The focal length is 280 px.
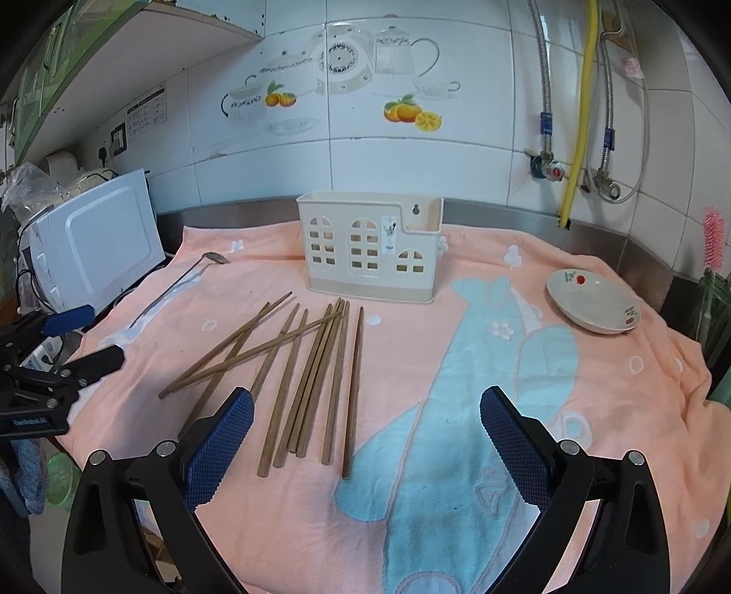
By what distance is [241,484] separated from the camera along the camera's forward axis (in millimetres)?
184

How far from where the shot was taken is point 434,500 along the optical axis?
17.6 centimetres

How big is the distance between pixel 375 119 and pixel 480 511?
55.0 centimetres

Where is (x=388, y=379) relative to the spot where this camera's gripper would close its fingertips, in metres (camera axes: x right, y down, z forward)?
(0.023, 0.035, 0.155)

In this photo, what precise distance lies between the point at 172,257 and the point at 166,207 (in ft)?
0.456

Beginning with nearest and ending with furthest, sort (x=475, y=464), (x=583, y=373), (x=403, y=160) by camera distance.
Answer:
1. (x=475, y=464)
2. (x=583, y=373)
3. (x=403, y=160)

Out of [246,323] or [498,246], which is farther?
[498,246]

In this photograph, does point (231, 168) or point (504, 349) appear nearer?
point (504, 349)

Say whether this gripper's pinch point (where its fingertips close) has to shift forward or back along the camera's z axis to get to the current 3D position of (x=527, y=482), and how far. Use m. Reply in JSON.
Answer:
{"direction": "back", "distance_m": 0.066}

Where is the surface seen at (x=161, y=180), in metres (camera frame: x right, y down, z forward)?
(-0.516, -0.332, 0.519)

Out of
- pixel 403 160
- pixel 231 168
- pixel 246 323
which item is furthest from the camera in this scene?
pixel 231 168

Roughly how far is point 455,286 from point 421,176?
206 millimetres

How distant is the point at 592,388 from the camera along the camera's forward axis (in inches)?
9.41

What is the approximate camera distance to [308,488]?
7.38 inches

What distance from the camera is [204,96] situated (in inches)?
15.46

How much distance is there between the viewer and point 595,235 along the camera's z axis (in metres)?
0.405

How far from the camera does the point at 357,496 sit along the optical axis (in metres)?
0.183

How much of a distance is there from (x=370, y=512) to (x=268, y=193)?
561 millimetres

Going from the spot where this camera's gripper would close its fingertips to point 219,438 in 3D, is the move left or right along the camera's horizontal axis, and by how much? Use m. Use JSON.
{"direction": "left", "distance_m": 0.049}

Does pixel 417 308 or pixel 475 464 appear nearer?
pixel 475 464

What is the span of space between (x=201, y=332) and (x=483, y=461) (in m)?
0.373

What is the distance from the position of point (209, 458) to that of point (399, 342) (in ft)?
0.912

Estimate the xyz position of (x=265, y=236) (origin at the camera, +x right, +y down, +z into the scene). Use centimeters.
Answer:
(-19.9, -14.9, 52.7)

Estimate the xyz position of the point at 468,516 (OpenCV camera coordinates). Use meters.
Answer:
(0.078, 0.156, 0.160)

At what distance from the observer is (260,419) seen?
0.793 ft

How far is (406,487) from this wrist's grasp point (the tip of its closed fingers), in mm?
122

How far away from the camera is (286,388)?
272mm
